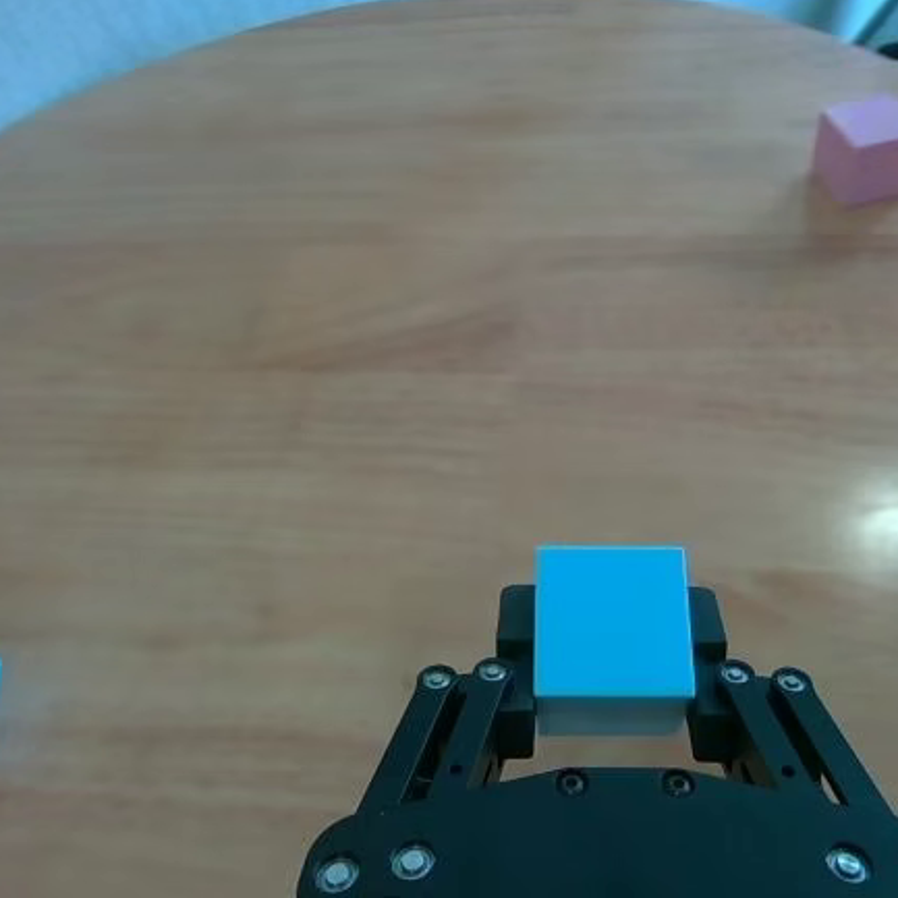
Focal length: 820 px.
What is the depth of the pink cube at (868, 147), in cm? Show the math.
Actual size: about 4.2 cm
Edges: (868, 98), (868, 202)
Size in pixels = 202 - 98 = 104 px
Depth = focal length * actual size / size in pixels = 820 * 4.2 / 104 = 33.1 cm
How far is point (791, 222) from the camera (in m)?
0.336
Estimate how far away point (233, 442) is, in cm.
29.1
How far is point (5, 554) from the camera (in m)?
0.270
